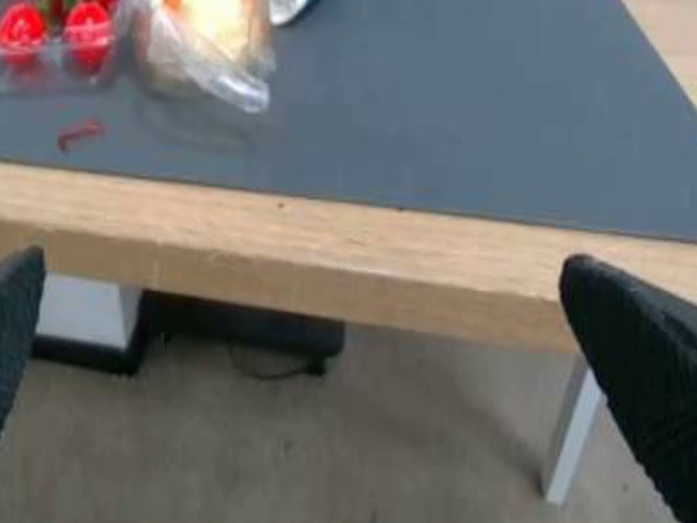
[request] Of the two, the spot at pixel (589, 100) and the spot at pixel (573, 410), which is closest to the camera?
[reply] the spot at pixel (589, 100)
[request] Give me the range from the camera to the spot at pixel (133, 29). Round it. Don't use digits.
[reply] thirteen inches
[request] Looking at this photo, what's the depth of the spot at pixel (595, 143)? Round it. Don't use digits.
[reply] thirteen inches
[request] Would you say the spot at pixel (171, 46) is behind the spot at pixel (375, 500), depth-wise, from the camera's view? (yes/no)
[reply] no
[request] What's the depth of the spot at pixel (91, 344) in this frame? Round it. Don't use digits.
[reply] forty-five inches
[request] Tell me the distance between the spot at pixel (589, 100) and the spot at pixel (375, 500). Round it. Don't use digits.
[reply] thirty-one inches
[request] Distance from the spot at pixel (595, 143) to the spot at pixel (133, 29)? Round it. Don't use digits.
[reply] ten inches
